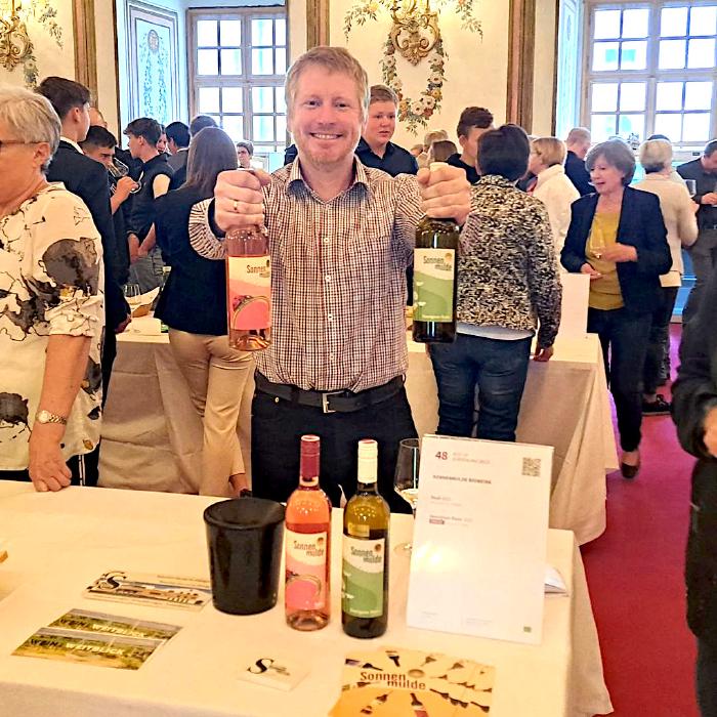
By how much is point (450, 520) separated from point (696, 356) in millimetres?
477

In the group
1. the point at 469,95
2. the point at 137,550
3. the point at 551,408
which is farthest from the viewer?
the point at 469,95

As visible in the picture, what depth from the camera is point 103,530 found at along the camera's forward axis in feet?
5.08

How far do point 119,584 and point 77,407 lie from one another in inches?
30.3

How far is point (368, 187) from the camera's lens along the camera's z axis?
184 centimetres

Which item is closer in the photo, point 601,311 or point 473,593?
point 473,593

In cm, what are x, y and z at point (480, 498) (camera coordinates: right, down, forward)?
(16, 19, 121)

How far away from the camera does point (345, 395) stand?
187 centimetres

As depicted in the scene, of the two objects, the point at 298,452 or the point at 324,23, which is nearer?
the point at 298,452

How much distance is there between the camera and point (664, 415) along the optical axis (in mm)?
5168

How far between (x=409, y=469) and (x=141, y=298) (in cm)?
290

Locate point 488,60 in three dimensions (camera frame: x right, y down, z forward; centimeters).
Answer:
(100, -230, 701)

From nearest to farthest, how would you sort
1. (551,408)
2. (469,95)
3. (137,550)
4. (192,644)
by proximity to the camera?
1. (192,644)
2. (137,550)
3. (551,408)
4. (469,95)

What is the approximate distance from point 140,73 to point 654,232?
5.81 metres

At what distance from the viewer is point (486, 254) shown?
9.49ft

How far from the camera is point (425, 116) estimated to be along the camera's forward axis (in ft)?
23.5

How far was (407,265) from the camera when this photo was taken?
1.91 m

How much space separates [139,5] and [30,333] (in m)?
7.01

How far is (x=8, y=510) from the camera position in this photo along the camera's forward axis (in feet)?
5.38

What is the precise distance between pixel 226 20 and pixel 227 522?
8.67 meters

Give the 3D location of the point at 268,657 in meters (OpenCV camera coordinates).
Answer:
(-0.11, 0.37, 1.14)

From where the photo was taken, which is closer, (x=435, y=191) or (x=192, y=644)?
(x=192, y=644)

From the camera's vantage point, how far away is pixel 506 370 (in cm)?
303
